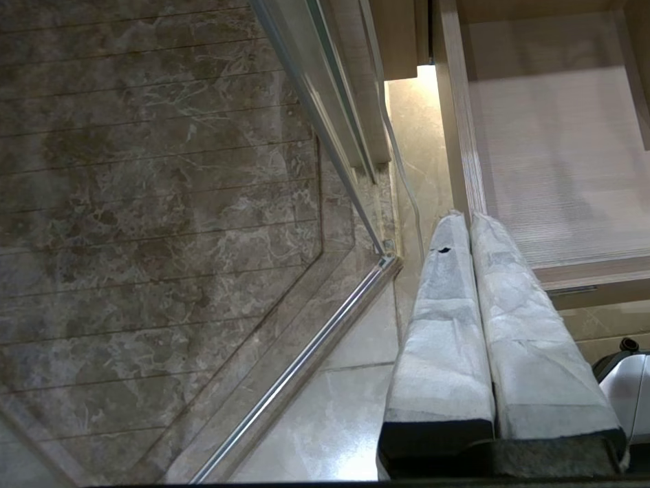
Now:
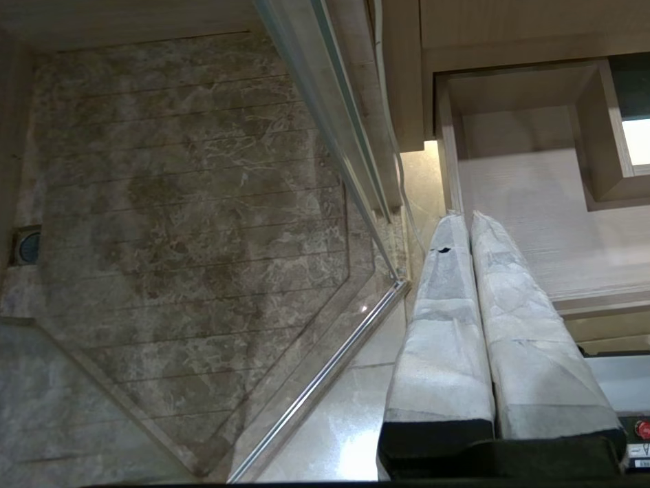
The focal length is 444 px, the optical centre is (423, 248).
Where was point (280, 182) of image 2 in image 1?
[237, 136]
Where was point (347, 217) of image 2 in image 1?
[320, 178]
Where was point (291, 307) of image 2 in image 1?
[247, 292]
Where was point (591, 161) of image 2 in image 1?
[649, 84]
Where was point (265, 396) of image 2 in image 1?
[210, 407]
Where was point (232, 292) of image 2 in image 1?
[172, 274]
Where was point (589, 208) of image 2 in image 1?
[646, 146]
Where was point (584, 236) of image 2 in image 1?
[641, 184]
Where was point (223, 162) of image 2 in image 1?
[166, 111]
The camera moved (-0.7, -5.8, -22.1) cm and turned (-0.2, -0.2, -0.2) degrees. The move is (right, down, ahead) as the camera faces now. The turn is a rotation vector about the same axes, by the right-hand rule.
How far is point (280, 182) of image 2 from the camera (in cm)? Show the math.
Match in image 1: (237, 136)
Lens distortion: small
Corrected for the turn = (237, 136) rotated by (0.2, 0.2, 0.2) degrees = (239, 134)
Shift in y = 134 - 182 = -48 px
Pixels from centre = 134 - 248 = -114 px
Depth = (focal length * move down - pixels from centre * move ahead) / shift = (444 * (-5.8) - (-114) * (-22.1)) / (-48) = (-2575.2 - 2519.4) / (-48) = -5094.6 / (-48) = 106.1 cm
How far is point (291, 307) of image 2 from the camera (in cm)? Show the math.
Match in image 1: (247, 292)
Lens distortion: small
Corrected for the turn = (247, 292) rotated by (0.2, 0.2, 0.2) degrees = (249, 290)
Shift in x = 249 - 291 = -42 px
Pixels from centre = 249 - 423 = -174 px
Depth = (focal length * move right - pixels from centre * move ahead) / shift = (444 * (-0.7) - (-174) * (-22.1)) / (-42) = (-310.8 - 3845.4) / (-42) = -4156.2 / (-42) = 99.0 cm
